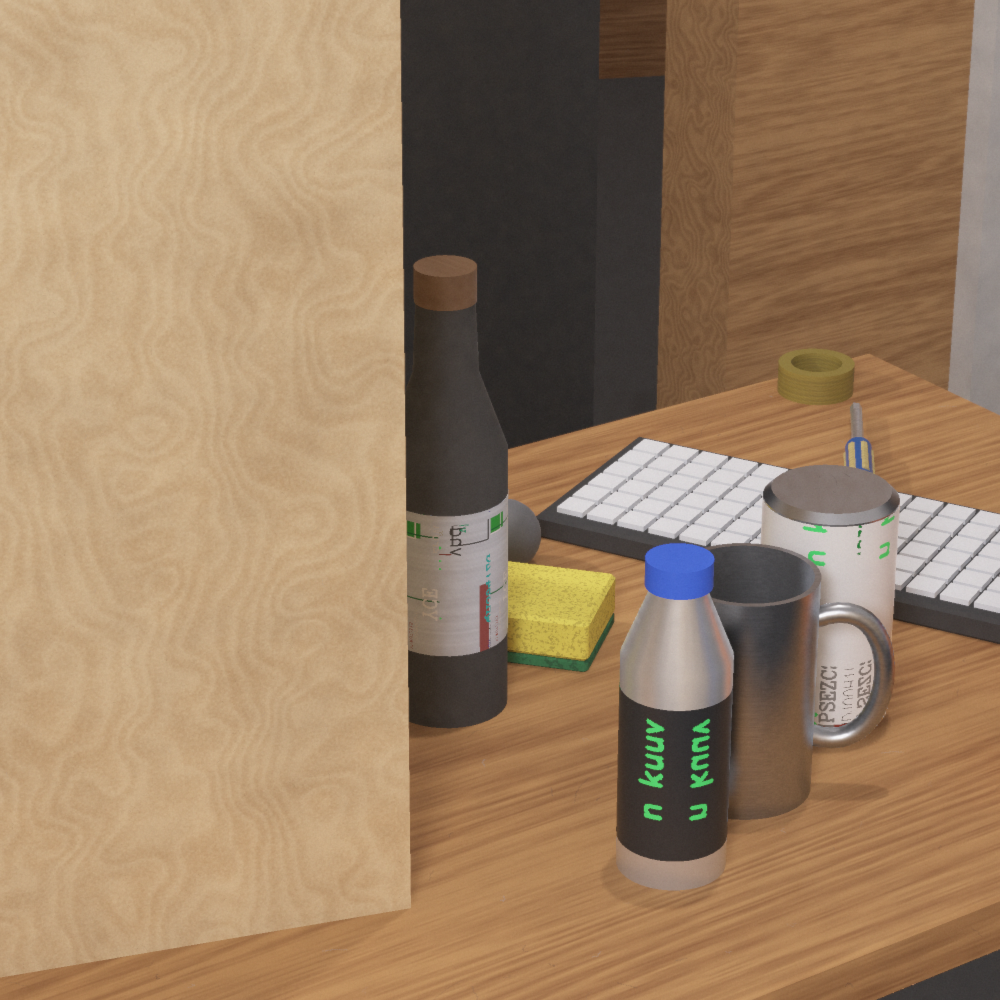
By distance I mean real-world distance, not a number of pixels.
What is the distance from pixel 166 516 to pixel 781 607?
301 millimetres

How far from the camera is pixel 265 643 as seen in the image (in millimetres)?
1254

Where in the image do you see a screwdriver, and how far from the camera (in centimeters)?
(858,444), 176.2 centimeters

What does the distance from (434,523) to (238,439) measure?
0.237 meters

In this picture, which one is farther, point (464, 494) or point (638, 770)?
point (464, 494)

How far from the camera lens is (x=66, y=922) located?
1278 mm

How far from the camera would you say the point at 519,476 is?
1760 millimetres

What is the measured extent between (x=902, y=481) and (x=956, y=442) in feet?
0.230

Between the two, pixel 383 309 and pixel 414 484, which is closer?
pixel 383 309

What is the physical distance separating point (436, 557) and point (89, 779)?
25.1 cm

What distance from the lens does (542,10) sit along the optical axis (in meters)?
2.096

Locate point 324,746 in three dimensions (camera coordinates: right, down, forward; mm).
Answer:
(-75, 105, 1283)

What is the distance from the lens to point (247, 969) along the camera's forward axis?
1285 millimetres

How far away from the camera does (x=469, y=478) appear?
1.427 meters

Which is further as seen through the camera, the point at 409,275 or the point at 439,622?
the point at 409,275

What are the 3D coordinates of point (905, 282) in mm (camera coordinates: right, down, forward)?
(410, -220, 3033)

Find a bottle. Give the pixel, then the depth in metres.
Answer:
(453, 510), 1.432 metres

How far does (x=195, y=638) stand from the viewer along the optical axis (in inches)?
48.95

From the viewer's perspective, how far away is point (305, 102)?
1.165 meters
